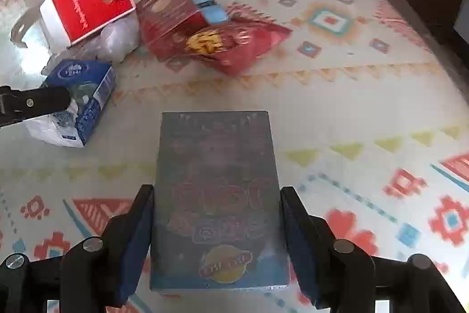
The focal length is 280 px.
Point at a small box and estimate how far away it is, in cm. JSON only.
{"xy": [169, 16], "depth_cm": 22.8}
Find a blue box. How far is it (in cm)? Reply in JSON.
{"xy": [89, 81], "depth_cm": 19.4}
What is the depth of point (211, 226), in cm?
10.3
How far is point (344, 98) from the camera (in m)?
0.186
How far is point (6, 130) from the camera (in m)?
0.221
